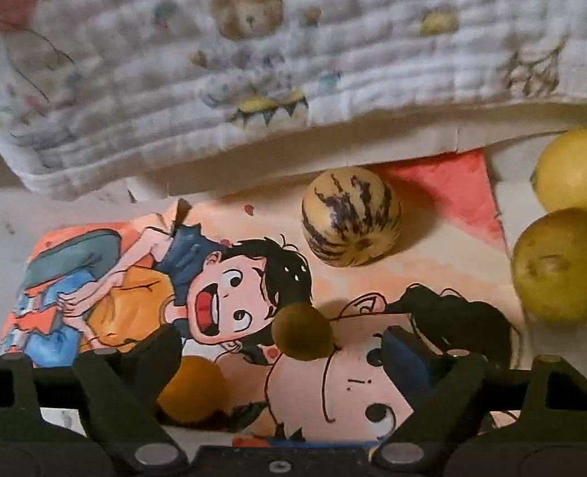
Q1. Tell me which of the orange fruit at pixel (192, 396) and the point at (554, 308) sits nearer to the lens.
A1. That's the point at (554, 308).

Q2. I'm trying to tell which is farther from the camera, the striped pale fruit at pixel (352, 219) or the point at (582, 306).
A2. The striped pale fruit at pixel (352, 219), by depth.

Q3. How far is the cartoon poster at pixel (433, 289) from the small brown round fruit at pixel (304, 331)?
A3. approx 0.070 m

Q4. How far off is the point at (481, 38) from the striped pale fruit at pixel (352, 219)?
A4. Close to 0.104 m.

Q5. What's the spatial distance between the orange fruit at pixel (192, 396) and the point at (161, 152)?
A5. They're about 0.115 m apart.

Q6. Estimate depth: the point at (324, 187).
A6. 0.209 m from the camera.

